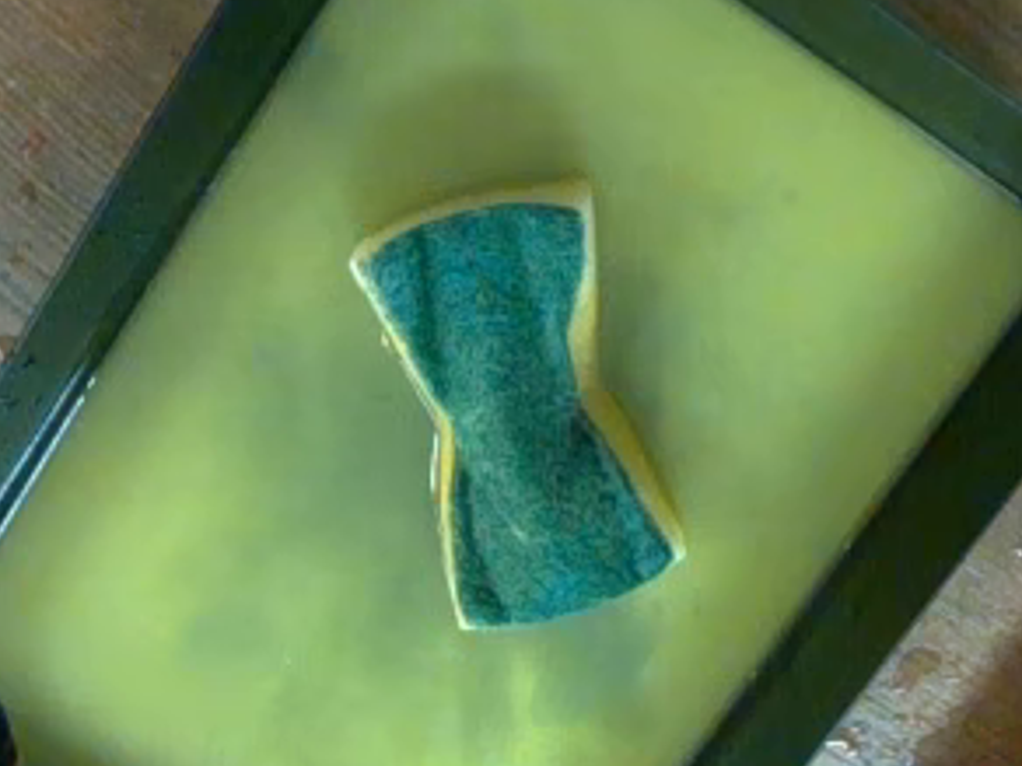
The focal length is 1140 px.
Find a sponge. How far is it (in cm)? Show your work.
Position in the image: (561, 529)
Edges: (461, 200), (578, 610)
Apparent span = √((578 − 461)² + (610 − 200)²) = 426 px
True span ≈ 9.2 cm
Distance from the camera = focal length × true span / apparent span = 1140 × 9.2 / 426 = 24.6 cm
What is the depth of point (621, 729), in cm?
28.3
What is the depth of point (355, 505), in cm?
27.2
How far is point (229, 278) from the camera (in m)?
0.262
